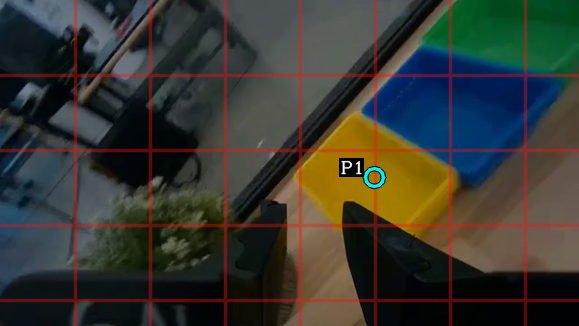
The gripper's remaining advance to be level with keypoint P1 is 26 cm.
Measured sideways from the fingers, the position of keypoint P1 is 10 cm right.
